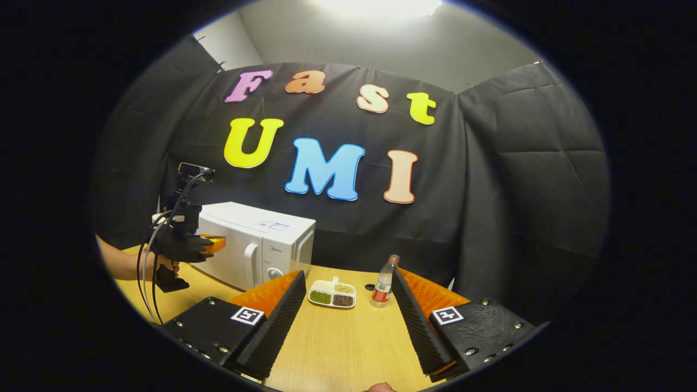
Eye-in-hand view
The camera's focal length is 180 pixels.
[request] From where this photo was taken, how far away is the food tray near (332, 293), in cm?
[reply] 49.9 cm
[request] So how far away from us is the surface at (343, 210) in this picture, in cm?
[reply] 80.9 cm
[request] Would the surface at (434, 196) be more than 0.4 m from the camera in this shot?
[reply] yes
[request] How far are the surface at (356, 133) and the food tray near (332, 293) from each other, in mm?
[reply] 791 mm
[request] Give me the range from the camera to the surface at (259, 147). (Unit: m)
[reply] 0.766 m
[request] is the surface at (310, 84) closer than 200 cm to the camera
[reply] yes
